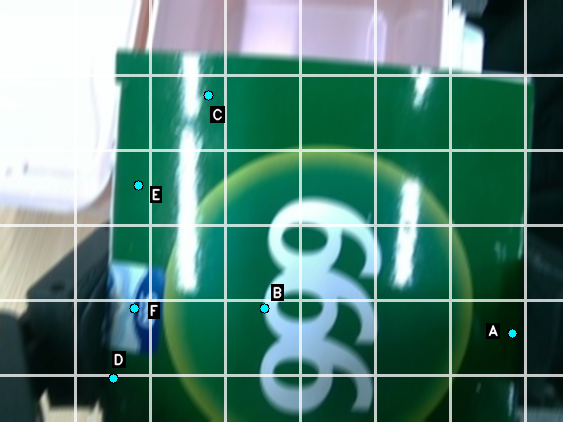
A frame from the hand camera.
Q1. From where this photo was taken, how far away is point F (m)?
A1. 0.070

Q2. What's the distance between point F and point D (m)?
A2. 0.014

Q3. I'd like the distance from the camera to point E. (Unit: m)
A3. 0.070

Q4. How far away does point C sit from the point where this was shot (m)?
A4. 0.070

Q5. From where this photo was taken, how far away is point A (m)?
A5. 0.074

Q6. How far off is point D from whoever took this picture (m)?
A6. 0.071

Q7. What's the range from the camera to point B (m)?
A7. 0.071

